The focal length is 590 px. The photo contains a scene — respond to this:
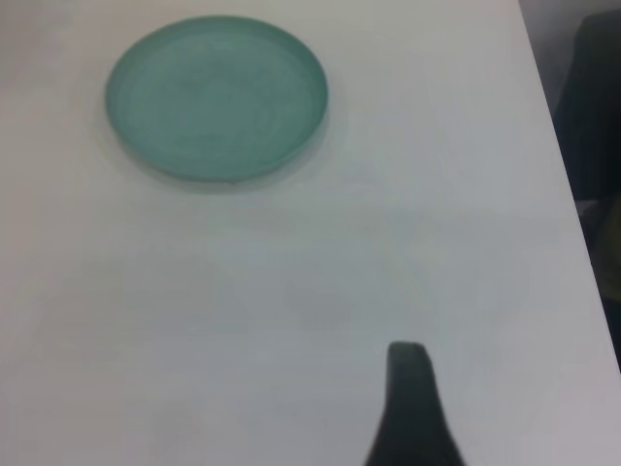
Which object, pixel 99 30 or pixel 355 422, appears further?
pixel 99 30

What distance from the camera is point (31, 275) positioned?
18.50 inches

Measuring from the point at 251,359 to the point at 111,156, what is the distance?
23.1 centimetres

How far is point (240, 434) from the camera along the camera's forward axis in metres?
0.414

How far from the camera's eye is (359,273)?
48.3cm

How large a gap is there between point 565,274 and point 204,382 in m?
0.302

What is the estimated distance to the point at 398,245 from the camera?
1.631 feet

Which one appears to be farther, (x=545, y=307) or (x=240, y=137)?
(x=240, y=137)

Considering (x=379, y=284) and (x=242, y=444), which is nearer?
(x=242, y=444)

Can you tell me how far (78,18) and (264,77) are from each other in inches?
8.29

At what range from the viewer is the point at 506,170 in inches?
21.32

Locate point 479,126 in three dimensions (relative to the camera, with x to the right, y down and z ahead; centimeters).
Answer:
(16.7, -10.7, 56.8)

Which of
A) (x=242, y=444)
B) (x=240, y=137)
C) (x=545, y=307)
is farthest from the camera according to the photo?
(x=240, y=137)

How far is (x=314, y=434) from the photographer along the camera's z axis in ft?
1.365

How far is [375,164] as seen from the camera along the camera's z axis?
540 mm

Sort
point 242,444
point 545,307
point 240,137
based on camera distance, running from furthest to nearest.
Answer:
point 240,137 → point 545,307 → point 242,444

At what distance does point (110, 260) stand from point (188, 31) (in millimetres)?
258

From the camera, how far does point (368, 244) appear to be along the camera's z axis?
0.497 m

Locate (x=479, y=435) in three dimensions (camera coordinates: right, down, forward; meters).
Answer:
(0.123, 0.140, 0.420)

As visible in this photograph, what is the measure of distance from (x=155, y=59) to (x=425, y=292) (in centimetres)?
34.3

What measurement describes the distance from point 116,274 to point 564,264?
1.198ft

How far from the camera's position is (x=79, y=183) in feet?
1.695

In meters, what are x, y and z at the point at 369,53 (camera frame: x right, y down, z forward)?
(0.066, -0.191, 0.613)
